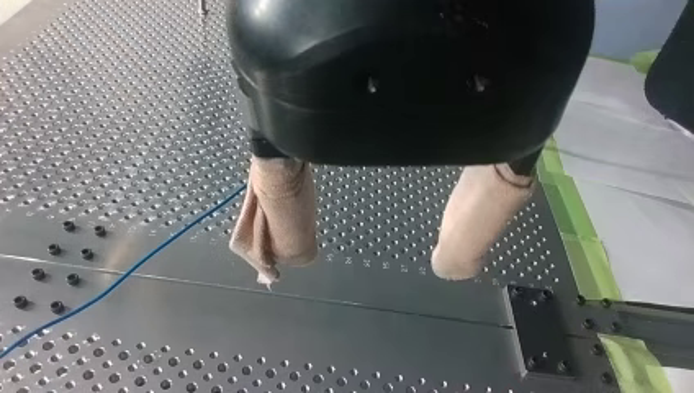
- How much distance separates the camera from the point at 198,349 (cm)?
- 42.6 centimetres
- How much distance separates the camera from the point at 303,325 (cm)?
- 45.9 centimetres
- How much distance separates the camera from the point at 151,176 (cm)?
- 57.2 centimetres
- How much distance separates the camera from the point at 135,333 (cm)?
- 42.7 centimetres
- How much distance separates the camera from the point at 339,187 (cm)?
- 60.8 centimetres
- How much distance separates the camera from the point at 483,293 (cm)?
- 52.1 centimetres
